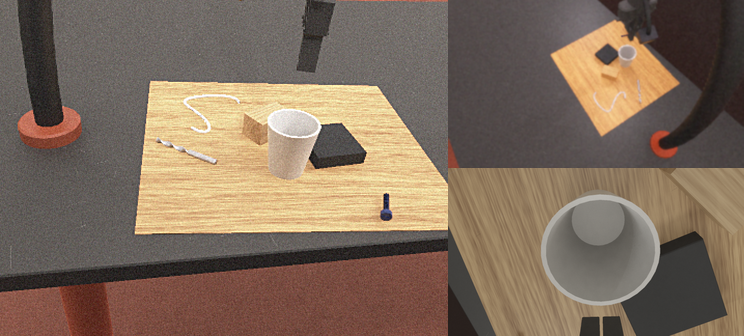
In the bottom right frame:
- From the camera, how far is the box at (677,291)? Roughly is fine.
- 0.25 m
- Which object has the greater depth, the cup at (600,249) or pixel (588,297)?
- The cup at (600,249)
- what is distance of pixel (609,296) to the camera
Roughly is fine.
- 0.19 m
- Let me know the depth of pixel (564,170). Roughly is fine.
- 0.24 m
